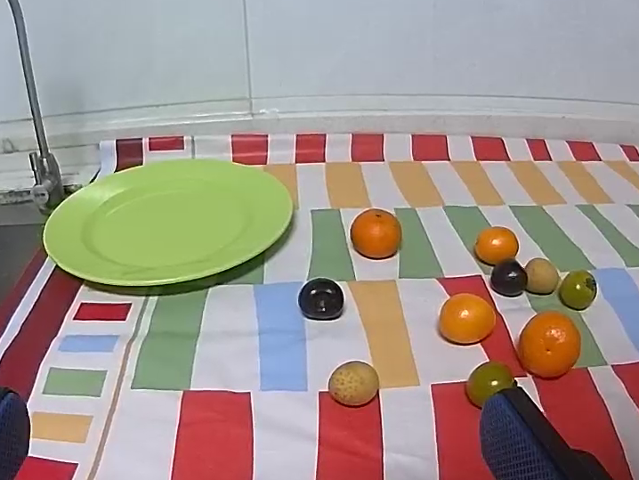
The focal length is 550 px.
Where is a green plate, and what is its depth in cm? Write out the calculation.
Location: (164, 223)
Edge pixels: (44, 241), (292, 203)
Apparent span = sqrt((292 - 44)**2 + (241 - 203)**2) = 251 px
Physical span ~ 21.8 cm
Distance = focal length * physical span / apparent span = 550 * 21.8 / 251 = 47.8 cm
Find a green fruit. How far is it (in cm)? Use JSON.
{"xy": [579, 288], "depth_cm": 34.3}
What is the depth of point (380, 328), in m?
0.357
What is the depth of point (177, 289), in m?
0.407
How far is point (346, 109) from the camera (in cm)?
61.4
